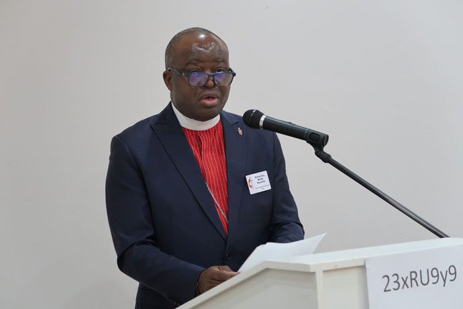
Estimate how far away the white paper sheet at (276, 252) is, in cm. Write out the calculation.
Edge pixels: (238, 271), (325, 233)
Real size across the line of sight ≈ 21.1 cm
Size in pixels = √((325 - 238)² + (271 - 233)²) = 95 px
Focal length ≈ 1840 px
Distance = focal length · real size / size in pixels = 1840 · 21.1 / 95 = 408.7 cm
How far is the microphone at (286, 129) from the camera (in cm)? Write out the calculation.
Edge pixels: (242, 114), (328, 141)
Real size across the line of sight ≈ 20.4 cm
Size in pixels = √((328 - 242)² + (141 - 114)²) = 90 px
Distance = focal length · real size / size in pixels = 1840 · 20.4 / 90 = 417.1 cm
